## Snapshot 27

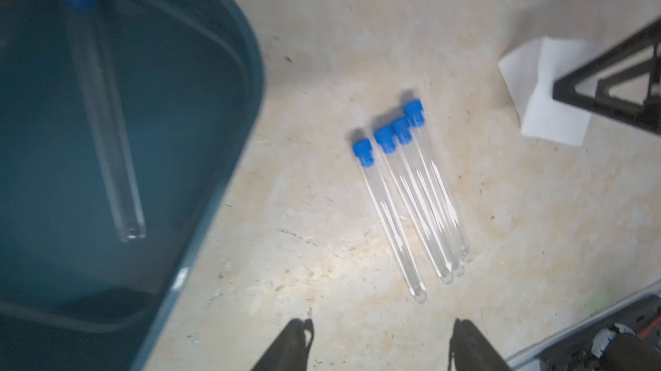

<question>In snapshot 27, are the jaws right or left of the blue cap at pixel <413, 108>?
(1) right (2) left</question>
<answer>2</answer>
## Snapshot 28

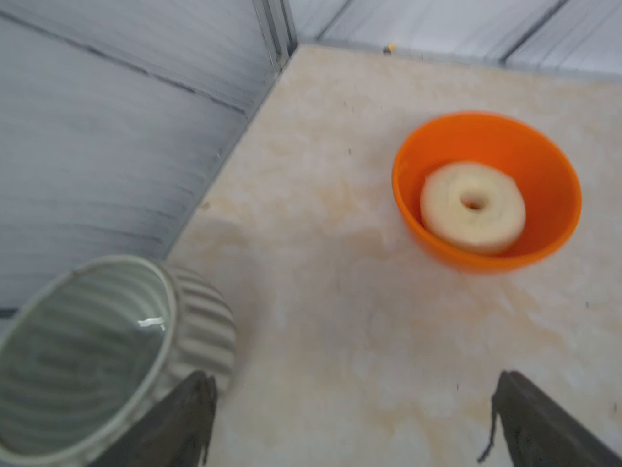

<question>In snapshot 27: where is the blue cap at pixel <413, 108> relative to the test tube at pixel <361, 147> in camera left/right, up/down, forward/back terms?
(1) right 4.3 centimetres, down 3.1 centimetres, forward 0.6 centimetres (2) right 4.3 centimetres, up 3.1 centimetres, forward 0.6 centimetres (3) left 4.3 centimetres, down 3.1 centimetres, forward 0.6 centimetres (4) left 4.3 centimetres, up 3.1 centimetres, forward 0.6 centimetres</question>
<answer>2</answer>
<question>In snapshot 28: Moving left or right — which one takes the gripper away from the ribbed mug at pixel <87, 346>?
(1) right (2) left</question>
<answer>1</answer>
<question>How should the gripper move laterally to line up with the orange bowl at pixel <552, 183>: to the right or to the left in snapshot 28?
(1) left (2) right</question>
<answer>2</answer>
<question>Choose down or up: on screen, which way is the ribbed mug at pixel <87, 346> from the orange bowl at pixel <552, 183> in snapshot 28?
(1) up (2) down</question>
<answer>2</answer>
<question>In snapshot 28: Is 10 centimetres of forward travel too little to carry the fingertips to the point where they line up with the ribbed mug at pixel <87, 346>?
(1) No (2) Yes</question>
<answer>1</answer>
